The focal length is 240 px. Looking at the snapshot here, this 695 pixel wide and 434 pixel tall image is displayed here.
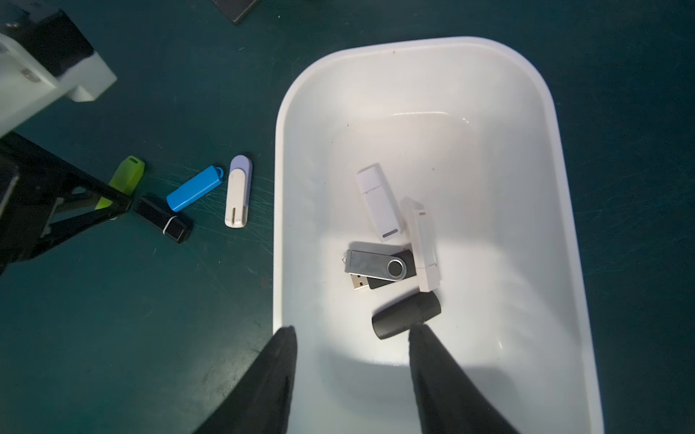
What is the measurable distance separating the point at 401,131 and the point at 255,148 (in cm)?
13.5

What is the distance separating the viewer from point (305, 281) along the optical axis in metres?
0.18

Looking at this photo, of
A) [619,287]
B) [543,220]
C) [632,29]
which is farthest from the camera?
[632,29]

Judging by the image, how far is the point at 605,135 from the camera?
0.20 m

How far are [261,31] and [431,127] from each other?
19.3 centimetres

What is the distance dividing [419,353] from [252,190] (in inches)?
7.53

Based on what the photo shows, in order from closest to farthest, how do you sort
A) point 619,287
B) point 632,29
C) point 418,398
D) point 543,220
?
point 418,398
point 543,220
point 619,287
point 632,29

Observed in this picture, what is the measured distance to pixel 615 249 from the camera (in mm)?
189

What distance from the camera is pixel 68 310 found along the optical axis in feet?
0.75

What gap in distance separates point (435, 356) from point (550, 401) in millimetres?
131

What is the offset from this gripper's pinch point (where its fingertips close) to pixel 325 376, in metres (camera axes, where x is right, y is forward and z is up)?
(-0.016, 0.092, -0.069)

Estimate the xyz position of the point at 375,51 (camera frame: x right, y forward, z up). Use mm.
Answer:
(20, 159, 96)

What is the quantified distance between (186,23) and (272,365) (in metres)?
0.33

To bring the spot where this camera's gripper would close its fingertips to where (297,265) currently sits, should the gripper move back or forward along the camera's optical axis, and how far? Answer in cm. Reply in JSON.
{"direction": "forward", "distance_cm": 7.1}

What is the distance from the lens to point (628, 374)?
6.98 inches

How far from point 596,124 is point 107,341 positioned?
0.46 metres

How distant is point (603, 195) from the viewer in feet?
0.64

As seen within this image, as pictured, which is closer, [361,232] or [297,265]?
[297,265]

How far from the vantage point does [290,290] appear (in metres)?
0.16

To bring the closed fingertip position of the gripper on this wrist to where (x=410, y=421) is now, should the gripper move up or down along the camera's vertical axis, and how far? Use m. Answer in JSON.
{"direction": "down", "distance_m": 0.094}

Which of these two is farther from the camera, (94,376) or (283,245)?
(94,376)

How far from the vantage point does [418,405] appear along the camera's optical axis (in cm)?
8.7

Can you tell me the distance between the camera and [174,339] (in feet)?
0.70

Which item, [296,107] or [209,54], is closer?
[296,107]

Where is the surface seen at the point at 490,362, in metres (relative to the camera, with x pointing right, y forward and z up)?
(0.111, 0.186, -0.109)

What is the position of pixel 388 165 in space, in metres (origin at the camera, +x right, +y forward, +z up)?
(0.037, 0.212, 0.036)

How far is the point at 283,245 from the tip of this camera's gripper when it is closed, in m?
0.07
